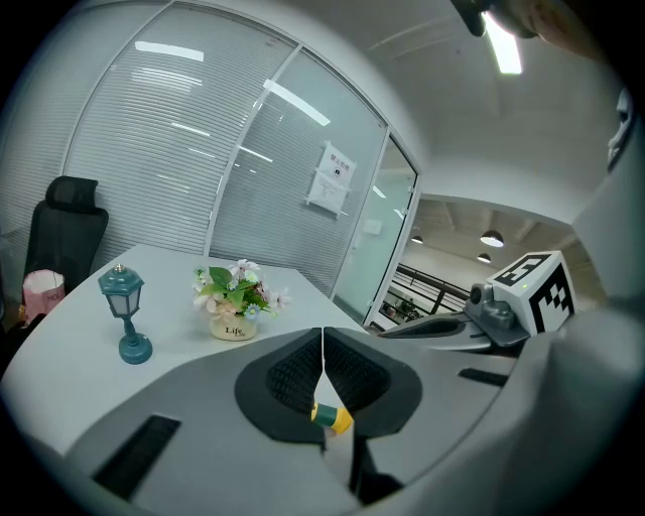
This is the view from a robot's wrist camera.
The spot at (341,299) and the spot at (403,145): which of them is farther from the lens? Answer in a sentence.
Between the spot at (341,299) and the spot at (403,145), the more distant from the lens is the spot at (341,299).
From the spot at (408,221), how far is the spot at (380,153)? (in centimeters) Answer in a sentence.
distance from the spot at (408,221) to the spot at (380,153) is roughly 106 centimetres
Please verify whether the lens is less than 49 centimetres from the spot at (185,328). True or false?
True.
Range to the spot at (209,218)? (in centimeters) Answer in a sentence.
The depth of the spot at (209,218) is 71 centimetres.
What is the distance between the camera and the spot at (385,277)? (in centimeters) Answer in a sentence.
The depth of the spot at (385,277) is 204 centimetres.
How far into the scene is the spot at (408,221), counting from the camera? (in centimeters) Answer in a sentence.
The spot at (408,221) sits 193 centimetres from the camera.
Work out how far the spot at (385,277) is from the spot at (403,145). (in centimeters) Answer in a sentence.
Measured point to point, the spot at (385,277) and the spot at (403,145) are 172 centimetres apart.
Work out how far the spot at (209,218) is from the spot at (341,299). (in centimeters) Answer in a sentence.
In the real scene, the spot at (209,218) and the spot at (341,299) are separated by 193 centimetres, point to point.
